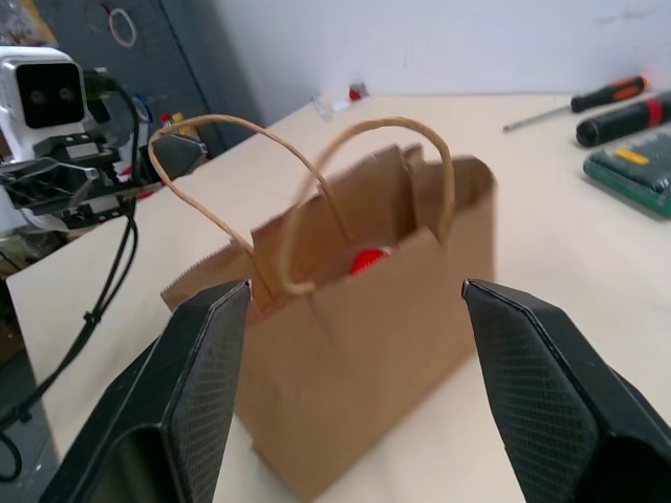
distance camera to the surface at (236, 350): 90mm.
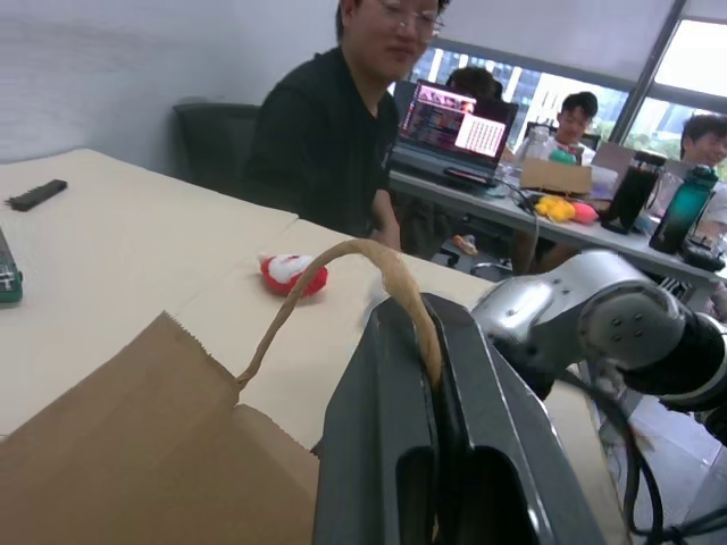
distance camera to the surface at (495, 316): 280mm.
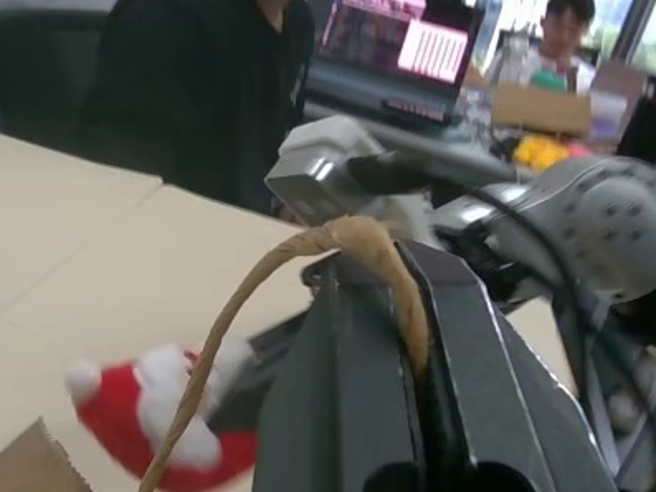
distance camera to the surface at (354, 347): 67mm.
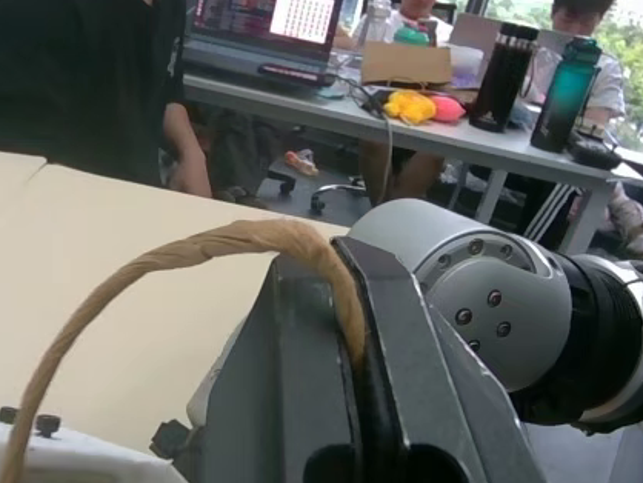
distance camera to the surface at (471, 119): 1166mm.
